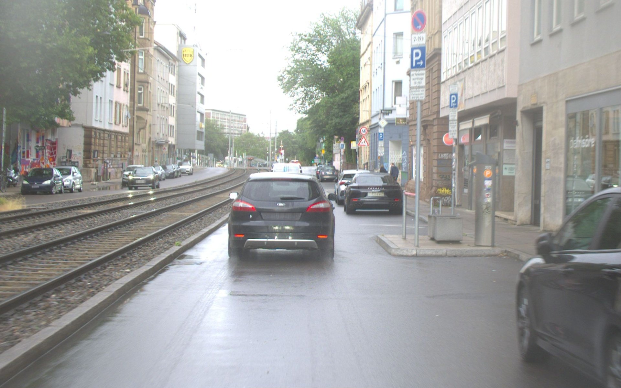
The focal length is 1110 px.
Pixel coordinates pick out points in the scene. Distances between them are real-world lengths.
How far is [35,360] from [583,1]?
61.8 feet

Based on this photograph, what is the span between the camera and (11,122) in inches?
2592

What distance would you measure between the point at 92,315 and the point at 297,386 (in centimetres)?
354

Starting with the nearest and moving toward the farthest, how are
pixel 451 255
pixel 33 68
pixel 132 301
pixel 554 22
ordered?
pixel 132 301 → pixel 451 255 → pixel 554 22 → pixel 33 68

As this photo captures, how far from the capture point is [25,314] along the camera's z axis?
11.7 metres

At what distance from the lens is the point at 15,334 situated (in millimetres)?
10411

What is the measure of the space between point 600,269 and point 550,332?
1101mm

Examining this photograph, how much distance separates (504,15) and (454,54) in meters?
10.8

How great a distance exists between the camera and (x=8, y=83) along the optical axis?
67.1 meters

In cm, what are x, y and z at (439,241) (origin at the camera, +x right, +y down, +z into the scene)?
(270, 105, 2276)

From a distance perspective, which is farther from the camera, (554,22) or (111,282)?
(554,22)

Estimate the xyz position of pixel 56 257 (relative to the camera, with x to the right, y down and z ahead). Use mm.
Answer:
(-4393, 1166, 19304)

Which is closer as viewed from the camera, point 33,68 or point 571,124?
point 571,124

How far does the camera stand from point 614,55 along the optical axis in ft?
71.9

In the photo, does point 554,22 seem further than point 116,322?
Yes

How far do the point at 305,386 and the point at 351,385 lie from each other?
0.33m

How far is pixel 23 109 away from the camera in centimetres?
6693

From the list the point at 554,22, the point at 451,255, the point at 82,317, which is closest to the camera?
the point at 82,317

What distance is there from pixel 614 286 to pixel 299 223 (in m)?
11.0

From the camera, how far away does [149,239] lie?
24.7 meters

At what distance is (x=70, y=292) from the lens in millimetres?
13672

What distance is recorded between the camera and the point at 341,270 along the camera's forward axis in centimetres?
1760

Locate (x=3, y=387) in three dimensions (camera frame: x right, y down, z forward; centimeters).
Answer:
(-204, 131, 741)
